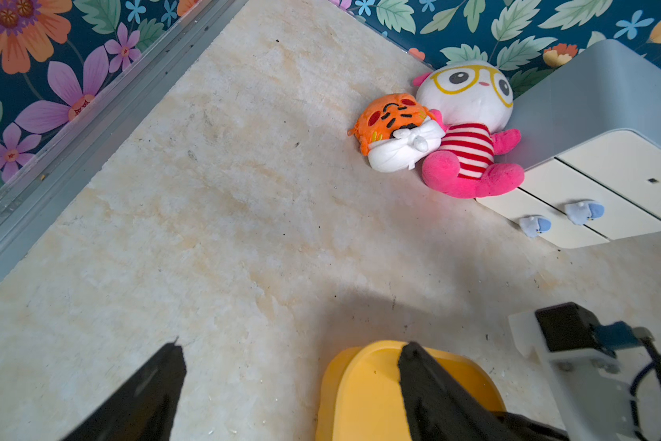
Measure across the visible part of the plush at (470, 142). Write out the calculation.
Physical size ≈ 18.0 cm
Endpoints: (462, 62), (476, 196)
Size in the image = √((476 - 462)² + (196 - 62)²) = 135 px
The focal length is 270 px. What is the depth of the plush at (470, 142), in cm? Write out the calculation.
Distance = focal length × physical size / size in the image = 270 × 18.0 / 135 = 36.0 cm
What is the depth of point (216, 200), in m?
0.297
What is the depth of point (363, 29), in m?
0.464
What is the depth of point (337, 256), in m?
0.310
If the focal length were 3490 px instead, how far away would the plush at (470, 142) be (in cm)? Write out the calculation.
Distance = focal length × physical size / size in the image = 3490 × 18.0 / 135 = 465.3 cm
